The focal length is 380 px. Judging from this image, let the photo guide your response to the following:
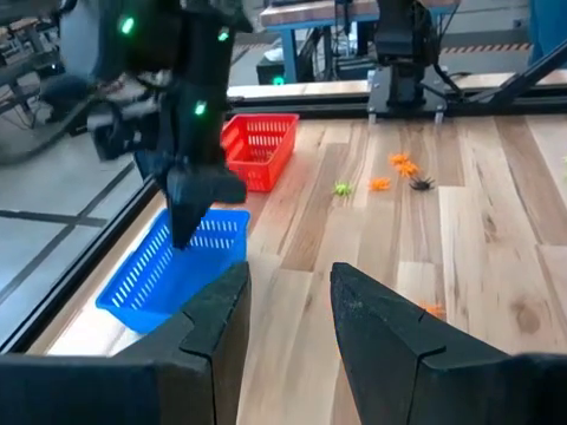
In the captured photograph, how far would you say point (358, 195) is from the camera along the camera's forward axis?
0.524 metres

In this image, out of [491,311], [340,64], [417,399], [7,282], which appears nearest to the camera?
[417,399]

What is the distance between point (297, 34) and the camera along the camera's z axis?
1.929 metres

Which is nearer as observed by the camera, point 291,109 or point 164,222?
point 164,222

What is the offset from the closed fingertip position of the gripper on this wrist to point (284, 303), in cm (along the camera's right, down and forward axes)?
(-0.3, 7.5, 28.6)

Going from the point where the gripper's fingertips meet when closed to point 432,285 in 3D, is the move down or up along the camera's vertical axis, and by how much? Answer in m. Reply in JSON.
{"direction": "down", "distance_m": 0.053}

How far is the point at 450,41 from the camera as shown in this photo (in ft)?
11.451

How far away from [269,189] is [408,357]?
49.6 centimetres

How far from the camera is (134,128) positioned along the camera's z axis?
0.964 feet

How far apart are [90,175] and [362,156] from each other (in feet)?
7.908

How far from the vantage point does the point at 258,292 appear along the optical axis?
16.25 inches

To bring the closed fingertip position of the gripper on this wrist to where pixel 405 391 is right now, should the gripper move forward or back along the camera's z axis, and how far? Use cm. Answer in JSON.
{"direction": "back", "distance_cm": 4.4}

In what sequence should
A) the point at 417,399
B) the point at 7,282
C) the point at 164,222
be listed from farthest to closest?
the point at 7,282 > the point at 164,222 > the point at 417,399

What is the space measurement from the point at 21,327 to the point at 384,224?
0.427 metres

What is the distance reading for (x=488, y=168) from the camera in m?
0.533

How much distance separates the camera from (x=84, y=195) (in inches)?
91.49

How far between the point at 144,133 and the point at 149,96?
3.0cm

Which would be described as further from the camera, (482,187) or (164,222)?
(482,187)

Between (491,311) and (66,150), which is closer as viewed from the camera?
(491,311)

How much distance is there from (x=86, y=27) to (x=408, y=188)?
0.416 meters

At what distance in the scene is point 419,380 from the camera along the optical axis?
61 millimetres

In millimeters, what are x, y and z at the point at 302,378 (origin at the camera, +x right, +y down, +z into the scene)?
(16, 143, 329)

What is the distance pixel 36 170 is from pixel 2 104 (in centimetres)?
111.4

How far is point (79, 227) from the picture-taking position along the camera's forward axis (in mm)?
2056

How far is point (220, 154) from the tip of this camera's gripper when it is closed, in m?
0.239

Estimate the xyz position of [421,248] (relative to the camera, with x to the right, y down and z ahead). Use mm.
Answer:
(151, 40, 432)

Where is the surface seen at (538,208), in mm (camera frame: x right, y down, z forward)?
(294, -5, 459)
